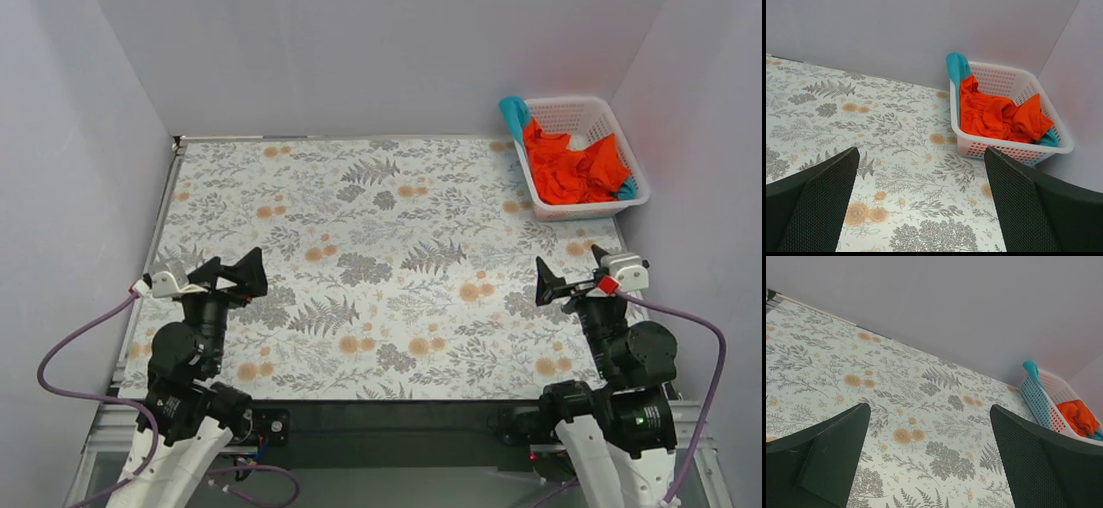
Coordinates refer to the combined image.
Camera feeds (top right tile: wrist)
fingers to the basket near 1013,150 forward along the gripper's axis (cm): 17.1
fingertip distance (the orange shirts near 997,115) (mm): 439
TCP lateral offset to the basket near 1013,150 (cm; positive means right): +18.8
